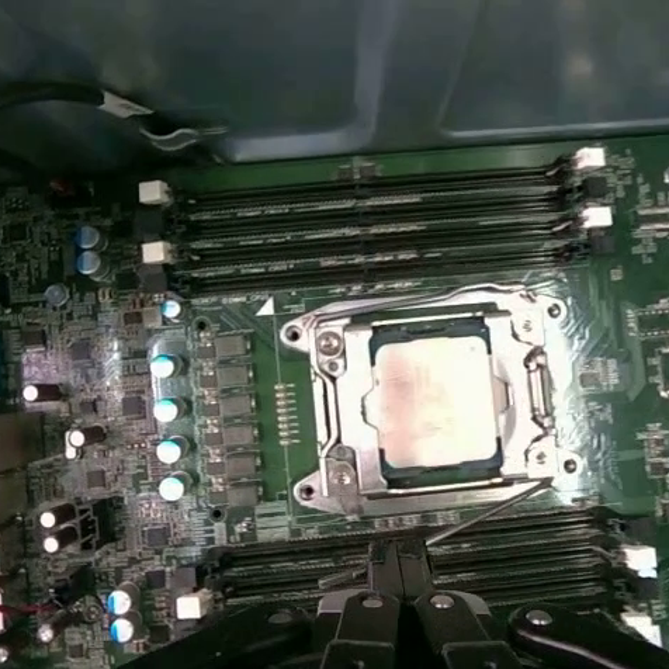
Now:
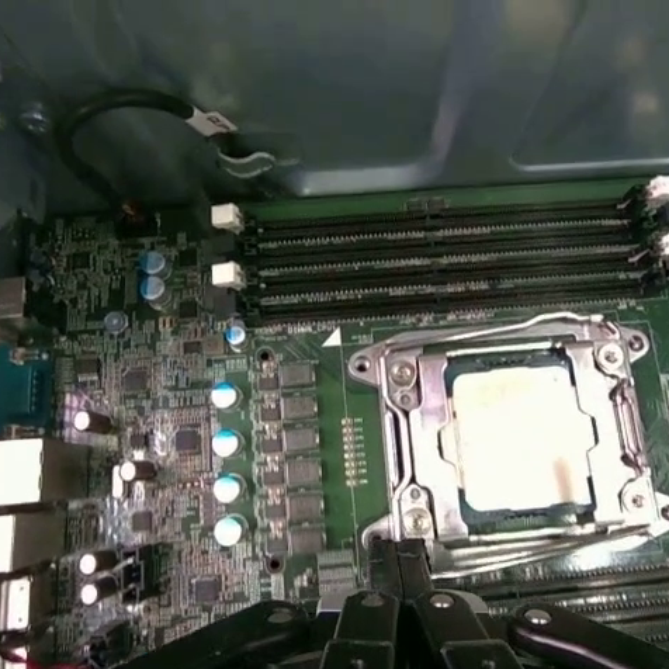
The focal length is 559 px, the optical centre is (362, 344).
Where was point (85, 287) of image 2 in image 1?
[24, 259]
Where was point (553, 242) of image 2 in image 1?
[480, 210]
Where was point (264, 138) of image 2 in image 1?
[186, 113]
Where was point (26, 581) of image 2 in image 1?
out of view
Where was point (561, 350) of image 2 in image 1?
[481, 319]
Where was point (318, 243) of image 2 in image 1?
[250, 213]
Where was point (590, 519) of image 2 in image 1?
[497, 473]
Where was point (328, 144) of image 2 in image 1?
[251, 118]
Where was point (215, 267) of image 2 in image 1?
[145, 246]
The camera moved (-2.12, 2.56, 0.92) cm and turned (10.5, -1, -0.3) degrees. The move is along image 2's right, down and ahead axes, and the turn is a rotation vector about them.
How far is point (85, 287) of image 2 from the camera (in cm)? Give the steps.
Match in image 1: (24, 259)
Lens distortion: small
Without the rotation = (24, 259) rotated by (-10.5, 1, 0.3) degrees = (41, 361)
Shift in y = 361 - 287 = 74 px
Pixels from centre = 361 - 344 = 17 px
Depth = (focal length × move down - pixels from centre × move ahead) / shift = (559 × 2.56 - 17 × 0.92) / 74 = (1431.04 - 15.64) / 74 = 1415.4 / 74 = 19.1 cm
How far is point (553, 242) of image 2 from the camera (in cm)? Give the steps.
Match in image 1: (480, 210)
Lens distortion: small
Without the rotation = (480, 210) rotated by (-10.5, 1, 0.3) degrees = (487, 315)
Shift in y = 315 - 242 = 73 px
Pixels from centre = 315 - 344 = -29 px
Depth = (focal length × move down - pixels from centre × move ahead) / shift = (559 × 2.56 - (-29) × 0.92) / 73 = (1431.04 - (-26.68)) / 73 = 1457.72 / 73 = 20.0 cm
